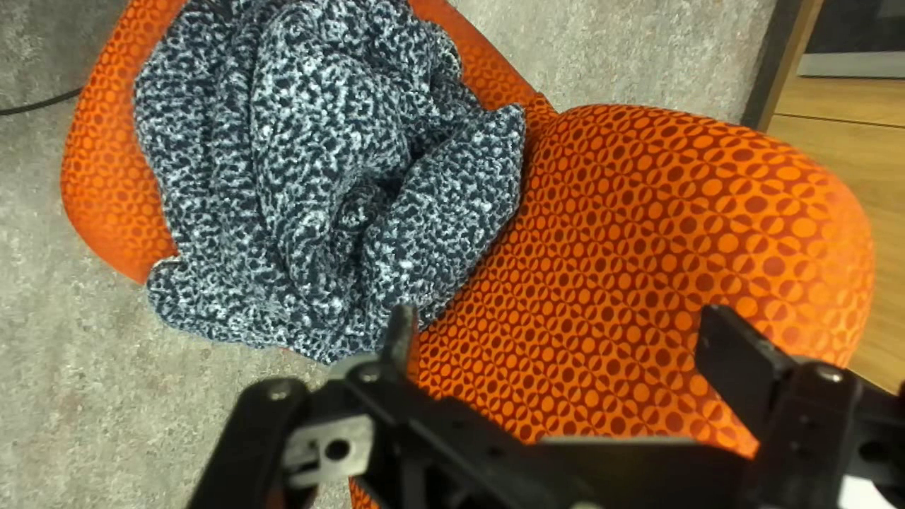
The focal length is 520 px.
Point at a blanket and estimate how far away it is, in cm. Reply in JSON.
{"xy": [334, 161], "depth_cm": 44.3}
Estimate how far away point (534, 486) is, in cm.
7.5
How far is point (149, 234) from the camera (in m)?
0.626
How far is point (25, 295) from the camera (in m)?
1.090
